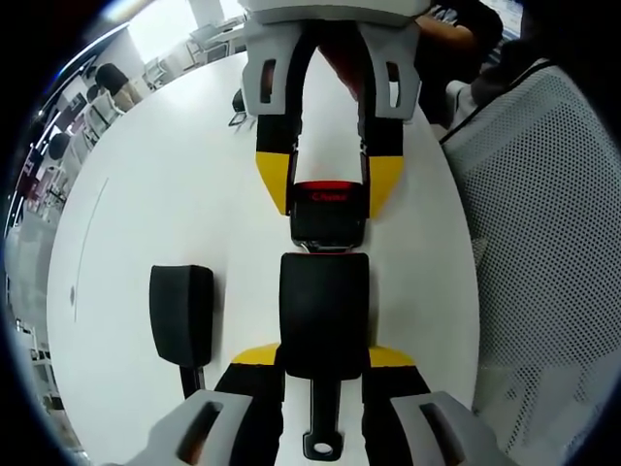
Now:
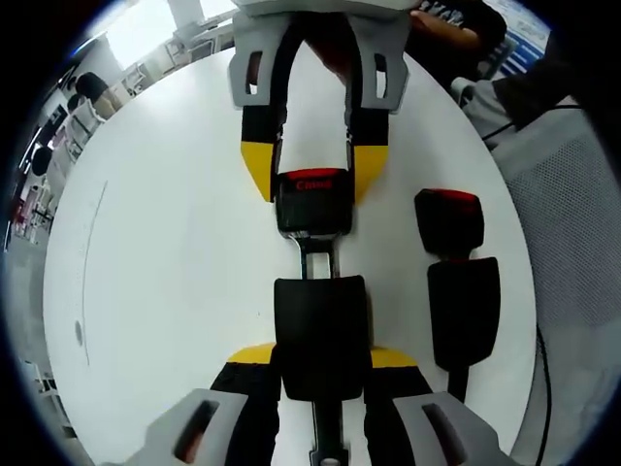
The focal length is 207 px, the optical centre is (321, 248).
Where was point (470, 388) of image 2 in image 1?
[346, 412]
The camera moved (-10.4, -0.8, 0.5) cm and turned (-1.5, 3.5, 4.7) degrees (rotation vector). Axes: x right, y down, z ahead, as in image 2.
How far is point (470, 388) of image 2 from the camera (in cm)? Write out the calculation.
Same point in image 1: (346, 412)
Lens distortion: too large to triangulate
Estimated depth ≈ 10.8 cm
